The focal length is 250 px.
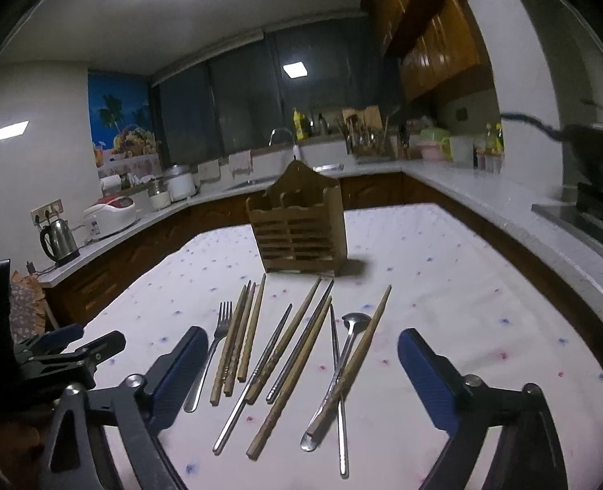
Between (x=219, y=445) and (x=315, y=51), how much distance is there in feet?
7.959

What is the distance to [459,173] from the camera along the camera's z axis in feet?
2.754

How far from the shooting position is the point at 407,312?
0.883 ft

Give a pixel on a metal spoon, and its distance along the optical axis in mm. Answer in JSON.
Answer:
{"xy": [356, 321], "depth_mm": 267}

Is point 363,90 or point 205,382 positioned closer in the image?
point 205,382

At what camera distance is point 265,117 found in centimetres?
196.5

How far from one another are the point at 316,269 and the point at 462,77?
3.845 ft

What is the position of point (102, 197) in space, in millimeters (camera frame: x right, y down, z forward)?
(-1454, -377, 1362)

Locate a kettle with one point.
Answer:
(59, 239)

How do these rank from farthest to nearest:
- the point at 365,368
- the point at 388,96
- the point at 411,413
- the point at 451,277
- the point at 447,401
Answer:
the point at 388,96
the point at 451,277
the point at 365,368
the point at 411,413
the point at 447,401

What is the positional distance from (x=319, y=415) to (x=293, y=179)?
36.2 cm

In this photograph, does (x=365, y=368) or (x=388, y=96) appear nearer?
(x=365, y=368)

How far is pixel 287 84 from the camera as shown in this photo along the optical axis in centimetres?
183.7

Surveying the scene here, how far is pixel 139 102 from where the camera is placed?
178.7cm

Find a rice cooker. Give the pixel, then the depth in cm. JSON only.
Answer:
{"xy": [109, 215], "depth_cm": 104.1}

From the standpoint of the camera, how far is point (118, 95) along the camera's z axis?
150.6 centimetres

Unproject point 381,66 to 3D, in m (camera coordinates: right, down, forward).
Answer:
(0.667, -1.525, 1.625)

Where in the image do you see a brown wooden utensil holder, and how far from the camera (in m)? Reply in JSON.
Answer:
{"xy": [301, 230], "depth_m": 0.387}

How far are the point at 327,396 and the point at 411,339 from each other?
0.129m

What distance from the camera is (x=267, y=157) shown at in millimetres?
1937

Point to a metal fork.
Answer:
(211, 351)

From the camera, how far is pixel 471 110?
111.2 centimetres
